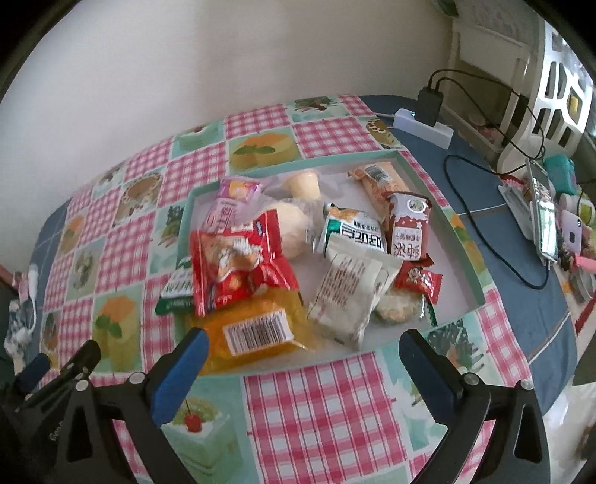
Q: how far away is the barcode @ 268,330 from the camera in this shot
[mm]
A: 164 mm
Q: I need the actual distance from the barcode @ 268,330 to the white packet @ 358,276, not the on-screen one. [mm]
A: 80 mm
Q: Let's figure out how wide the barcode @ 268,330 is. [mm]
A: 24 mm
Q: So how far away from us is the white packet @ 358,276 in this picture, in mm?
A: 174 mm
